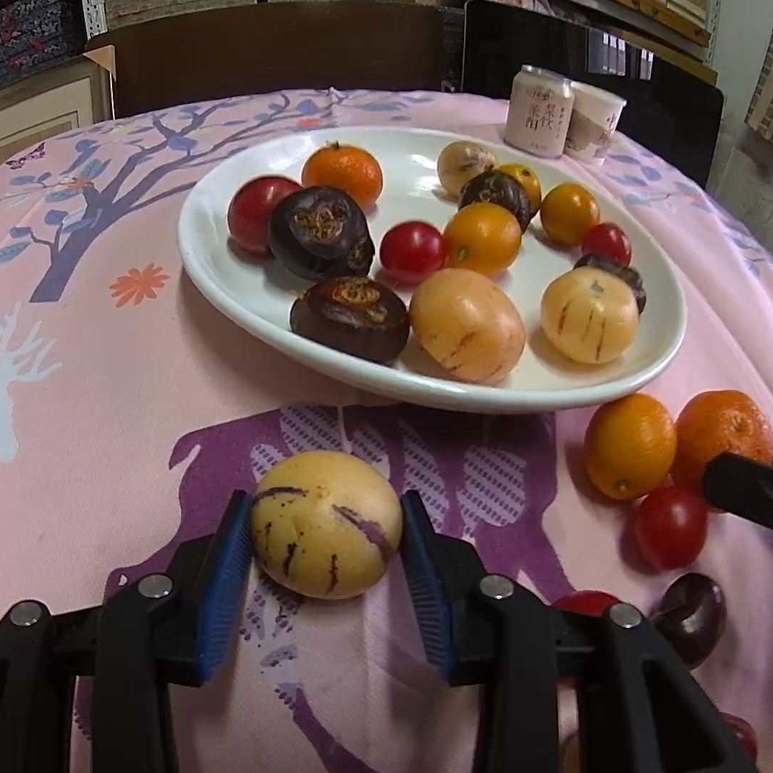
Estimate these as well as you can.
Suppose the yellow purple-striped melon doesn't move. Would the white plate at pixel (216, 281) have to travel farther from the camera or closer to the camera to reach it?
Closer
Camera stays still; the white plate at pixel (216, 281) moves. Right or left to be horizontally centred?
Right
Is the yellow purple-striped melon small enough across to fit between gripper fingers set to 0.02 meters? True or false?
False
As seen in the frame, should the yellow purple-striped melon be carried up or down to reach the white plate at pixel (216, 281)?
Up
